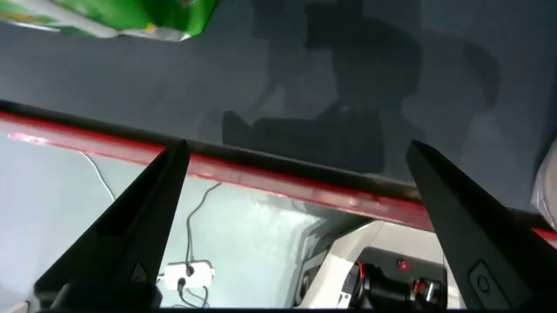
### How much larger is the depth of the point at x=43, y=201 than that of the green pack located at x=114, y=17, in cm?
~110.8 cm

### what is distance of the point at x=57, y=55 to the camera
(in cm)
~18.2 cm

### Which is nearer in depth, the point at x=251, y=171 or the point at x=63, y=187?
the point at x=251, y=171

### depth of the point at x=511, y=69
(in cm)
~16.1 cm

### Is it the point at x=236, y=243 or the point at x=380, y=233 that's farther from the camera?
the point at x=236, y=243

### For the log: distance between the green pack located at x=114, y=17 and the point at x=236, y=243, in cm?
~115.4 cm

